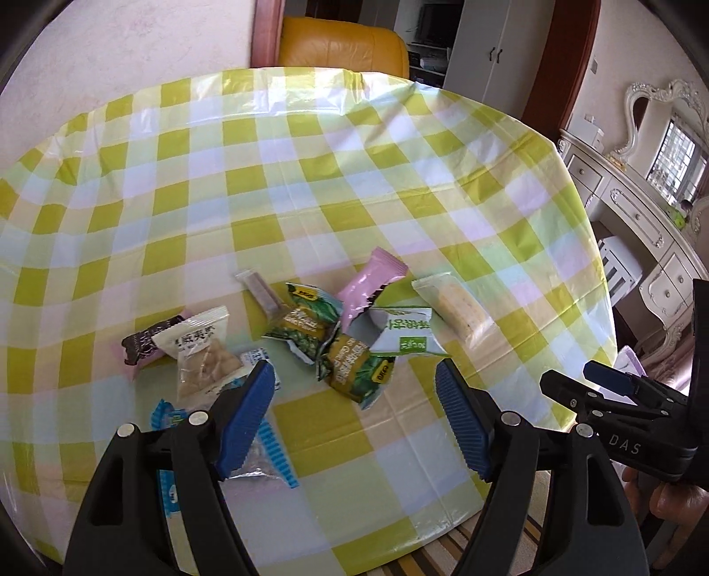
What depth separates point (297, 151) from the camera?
0.38m

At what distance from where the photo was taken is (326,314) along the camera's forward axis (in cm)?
20.4

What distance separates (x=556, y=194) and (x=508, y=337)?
246mm

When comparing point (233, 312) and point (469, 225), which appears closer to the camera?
point (233, 312)

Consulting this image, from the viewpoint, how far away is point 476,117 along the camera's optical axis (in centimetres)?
38.5

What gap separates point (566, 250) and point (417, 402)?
1.042 ft

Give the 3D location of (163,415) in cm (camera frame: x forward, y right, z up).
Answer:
(12.7, -12.0, -7.5)

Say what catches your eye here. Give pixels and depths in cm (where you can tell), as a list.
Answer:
- clear cracker packet (202, 359)
- checked table (399, 186): 37.6 cm
- dark wrapper (146, 344): 16.2 cm
- pink packet (370, 284): 22.2 cm
- white-and-green packet (406, 332): 19.7 cm
- thin bar (262, 295): 22.4 cm

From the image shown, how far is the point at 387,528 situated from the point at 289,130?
1.719 feet

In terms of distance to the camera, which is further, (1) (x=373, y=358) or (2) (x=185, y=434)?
(1) (x=373, y=358)

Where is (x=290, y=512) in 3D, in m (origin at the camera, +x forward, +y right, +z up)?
(0.133, -0.043, -0.142)

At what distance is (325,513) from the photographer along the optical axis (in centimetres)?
13.7

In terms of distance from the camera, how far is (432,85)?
1.91m

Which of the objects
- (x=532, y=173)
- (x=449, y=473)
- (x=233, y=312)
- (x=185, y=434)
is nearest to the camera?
(x=185, y=434)

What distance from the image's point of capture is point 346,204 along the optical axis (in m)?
0.35

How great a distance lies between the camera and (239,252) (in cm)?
26.8

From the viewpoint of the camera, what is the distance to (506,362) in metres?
0.23

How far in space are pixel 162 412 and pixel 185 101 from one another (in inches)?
18.40
